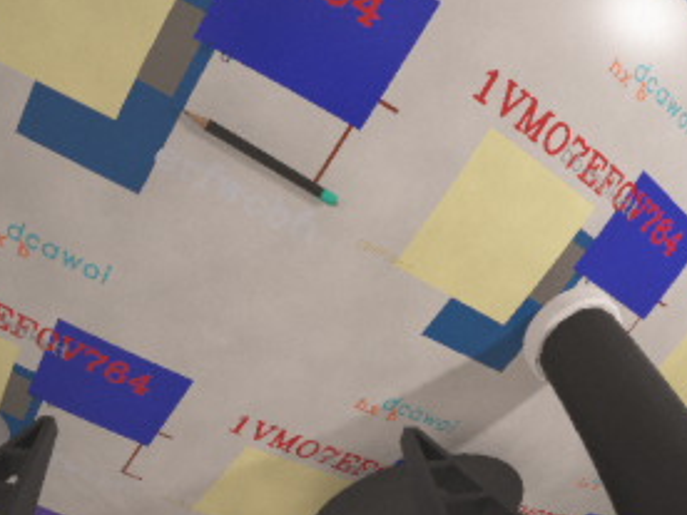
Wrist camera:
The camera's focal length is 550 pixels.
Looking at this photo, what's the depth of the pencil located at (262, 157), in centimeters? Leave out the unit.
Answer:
33.5
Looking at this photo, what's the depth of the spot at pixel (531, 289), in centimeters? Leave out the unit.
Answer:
42.7
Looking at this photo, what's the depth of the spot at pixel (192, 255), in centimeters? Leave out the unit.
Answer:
36.9
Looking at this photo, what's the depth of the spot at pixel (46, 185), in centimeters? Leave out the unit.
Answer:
32.7
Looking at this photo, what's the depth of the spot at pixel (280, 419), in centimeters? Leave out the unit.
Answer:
45.5
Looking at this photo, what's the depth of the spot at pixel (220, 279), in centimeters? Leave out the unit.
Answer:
38.1
